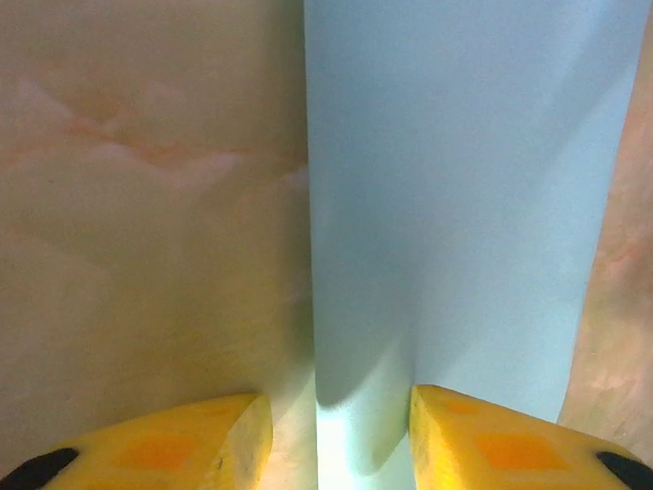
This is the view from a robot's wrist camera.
### Is it more than 20 cm from the camera to the spot at (x=619, y=163)? Reply YES or NO.
NO

### What's the straight distance from the spot at (x=449, y=15) over to the spot at (x=199, y=251)?
Roughly 6.1 cm in a straight line.

### At what distance from the camera does the spot at (x=199, y=251) appear?
The depth is 7.4 cm.

### Say the depth of the spot at (x=257, y=343).
Somewhere near 8.6 cm.

